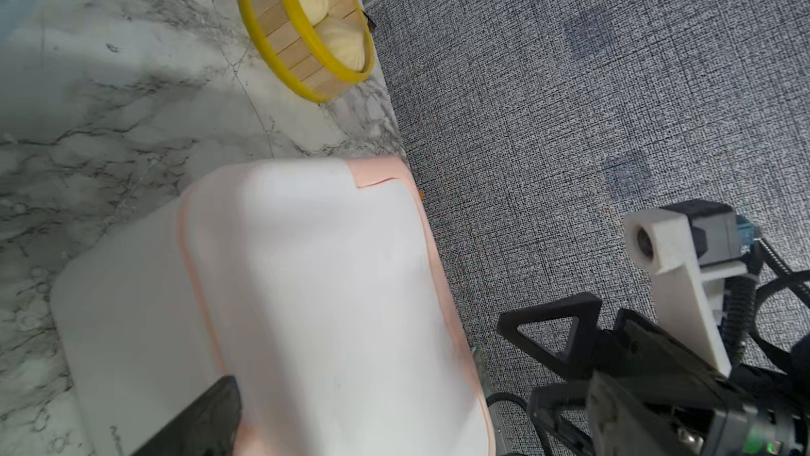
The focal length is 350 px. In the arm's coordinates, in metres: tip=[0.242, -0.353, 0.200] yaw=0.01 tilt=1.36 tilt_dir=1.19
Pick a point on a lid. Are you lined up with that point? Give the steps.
Lid: pixel (340, 310)
Spot straight below the gripper: (279, 406)
Gap right in the picture: about 0.014 m
Gap up in the picture: about 0.033 m
Picture right, in the arm's axes = (cos(yaw), sin(yaw)) = (cos(0.01), sin(0.01)) = (1.000, 0.010)
Picture up, in the arm's axes = (-sin(yaw), cos(yaw)) = (-0.010, 1.000)
Move = gap right * picture right + gap up * picture up = 0.014 * (1.000, 0.010) + 0.033 * (-0.010, 1.000) = (0.014, 0.033) m
Target = tip + move = (0.242, -0.353) + (0.014, 0.033) = (0.256, -0.320) m
Distance to move = sqrt(0.014^2 + 0.033^2) = 0.036 m
Lined up (within 0.02 m)? 0.036 >= 0.02, so no
